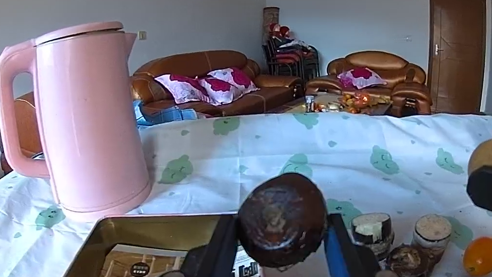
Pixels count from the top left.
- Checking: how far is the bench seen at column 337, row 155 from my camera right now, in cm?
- 45.8 cm.
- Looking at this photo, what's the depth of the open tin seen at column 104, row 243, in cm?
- 23.5 cm.
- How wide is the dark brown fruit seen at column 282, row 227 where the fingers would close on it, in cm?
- 3.7 cm.
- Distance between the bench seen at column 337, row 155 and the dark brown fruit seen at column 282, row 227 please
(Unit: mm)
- 363 mm.
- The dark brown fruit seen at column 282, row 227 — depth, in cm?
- 10.7 cm.
